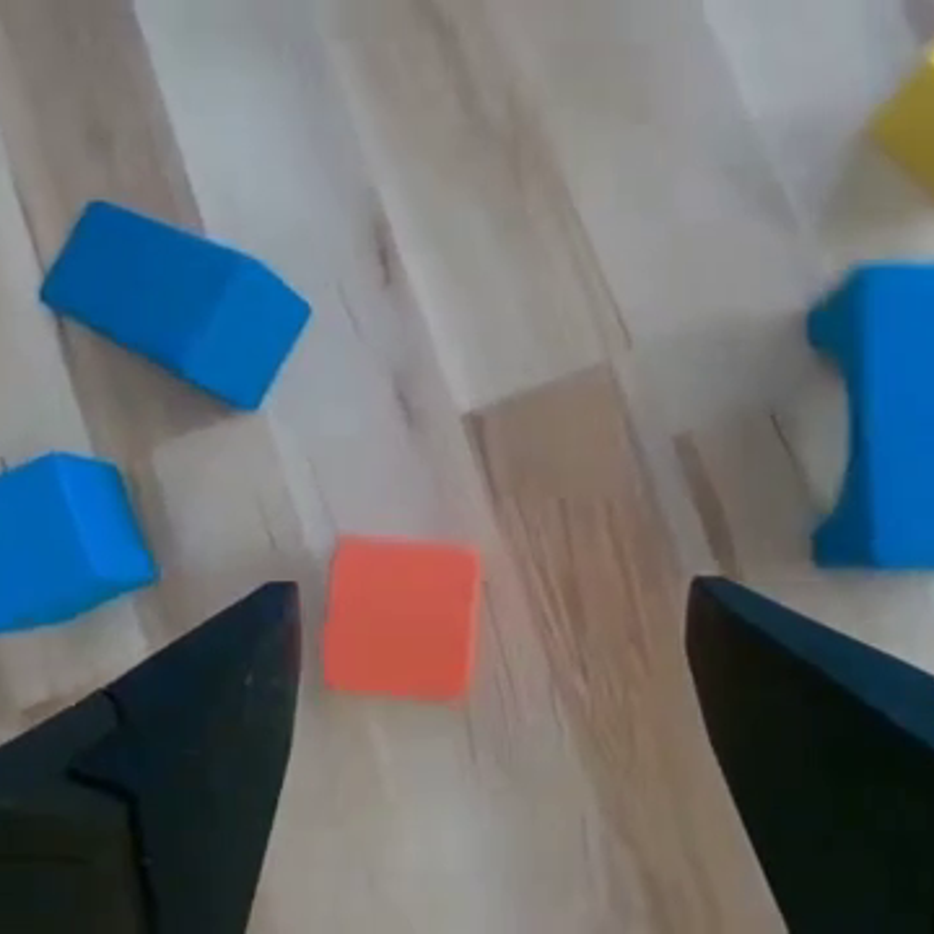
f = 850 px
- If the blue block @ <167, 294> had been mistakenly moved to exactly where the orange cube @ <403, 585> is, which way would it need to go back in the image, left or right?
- left
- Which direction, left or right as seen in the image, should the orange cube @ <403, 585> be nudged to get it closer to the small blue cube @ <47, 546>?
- left
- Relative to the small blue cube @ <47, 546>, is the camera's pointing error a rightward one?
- yes
